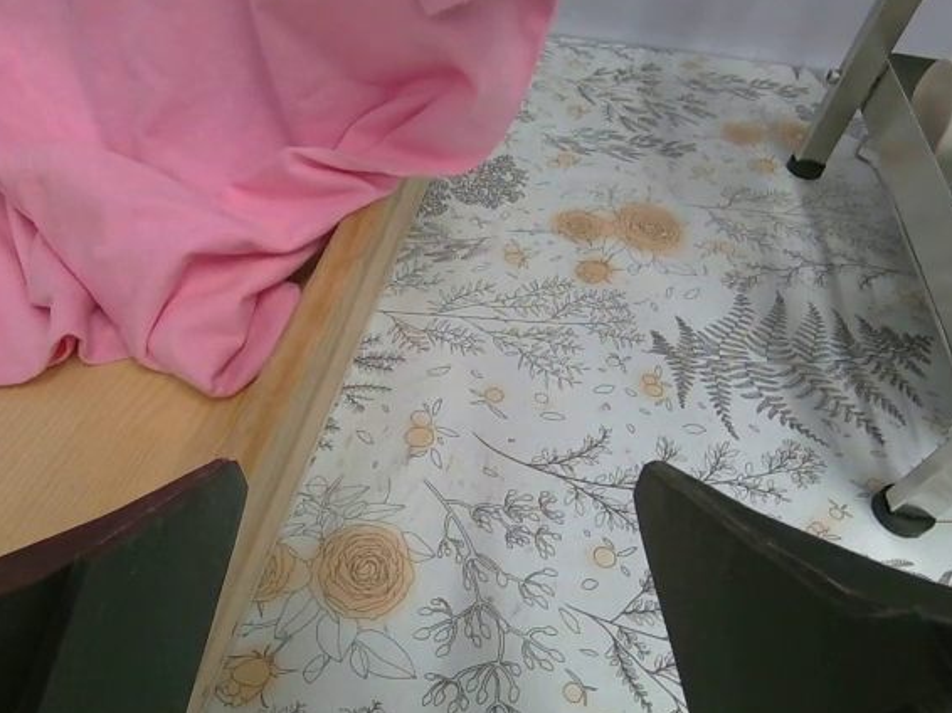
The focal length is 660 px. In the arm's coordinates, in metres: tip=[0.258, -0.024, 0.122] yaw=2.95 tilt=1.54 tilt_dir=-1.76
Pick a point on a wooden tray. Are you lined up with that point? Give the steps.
Wooden tray: pixel (22, 463)
Where the gripper would land if it went straight down: (426, 636)
Offset right in the picture: about -0.166 m
Offset up in the picture: about 0.062 m
Picture right, in the arm's axes = (cos(yaw), sin(yaw)) = (cos(2.95), sin(2.95)) = (-0.982, 0.190)
Picture up, in the arm's axes = (-sin(yaw), cos(yaw)) = (-0.190, -0.982)
Move = offset right * picture right + offset up * picture up = -0.166 * (-0.982, 0.190) + 0.062 * (-0.190, -0.982) = (0.151, -0.092) m
New position = tip + move = (0.258, -0.024) + (0.151, -0.092) = (0.409, -0.116) m
Length of the move = sqrt(0.151^2 + (-0.092)^2) = 0.177 m
Lined up (within 0.02 m)? 0.177 >= 0.02, so no
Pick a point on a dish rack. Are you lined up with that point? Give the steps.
Dish rack: pixel (875, 81)
Where the gripper would land if it went straight down: (426, 636)
Offset right in the picture: about 0.257 m
Offset up in the picture: about 0.304 m
Picture right, in the arm's axes = (cos(yaw), sin(yaw)) = (cos(2.95), sin(2.95)) = (-0.982, 0.190)
Picture up, in the arm's axes = (-sin(yaw), cos(yaw)) = (-0.190, -0.982)
Move = offset right * picture right + offset up * picture up = 0.257 * (-0.982, 0.190) + 0.304 * (-0.190, -0.982) = (-0.310, -0.250) m
New position = tip + move = (0.258, -0.024) + (-0.310, -0.250) = (-0.052, -0.274) m
Length of the move = sqrt((-0.310)^2 + (-0.250)^2) = 0.398 m
Lined up (within 0.02 m)? 0.398 >= 0.02, so no
